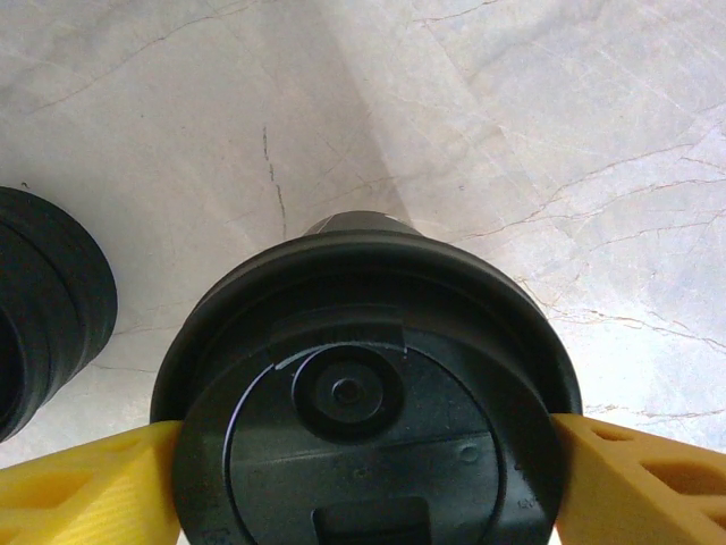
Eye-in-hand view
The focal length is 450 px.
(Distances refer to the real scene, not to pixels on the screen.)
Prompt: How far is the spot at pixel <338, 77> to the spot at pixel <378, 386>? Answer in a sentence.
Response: I'd say 5.3 in.

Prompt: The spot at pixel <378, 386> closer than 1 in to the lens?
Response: No

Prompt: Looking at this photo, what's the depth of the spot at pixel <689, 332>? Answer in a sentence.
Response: It's about 8.0 in away.

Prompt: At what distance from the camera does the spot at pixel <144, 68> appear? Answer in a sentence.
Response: I'd estimate 6.6 in.

